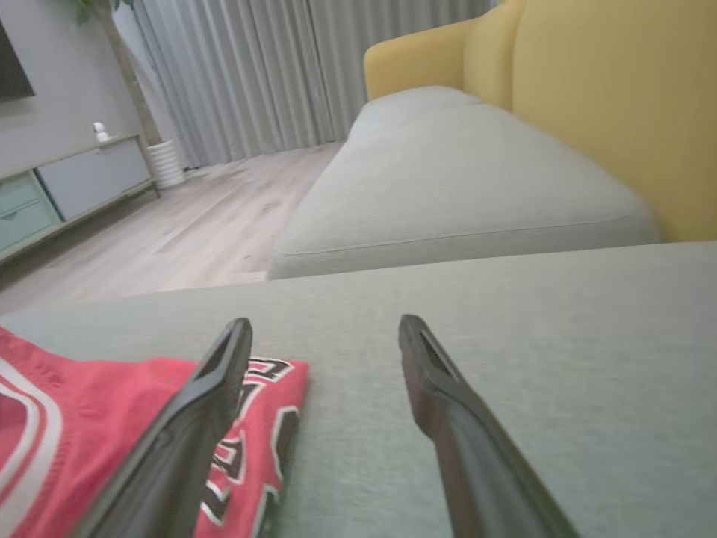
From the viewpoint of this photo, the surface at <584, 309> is 0.266 metres away.
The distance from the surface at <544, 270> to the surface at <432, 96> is 1.682 metres.
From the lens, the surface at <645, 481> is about 0.156 metres away.
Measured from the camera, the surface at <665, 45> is 0.539 metres away.
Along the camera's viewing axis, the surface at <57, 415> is 0.162 metres out.
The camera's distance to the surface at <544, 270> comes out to 0.329 metres.
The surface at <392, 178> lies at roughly 0.694 metres from the camera.
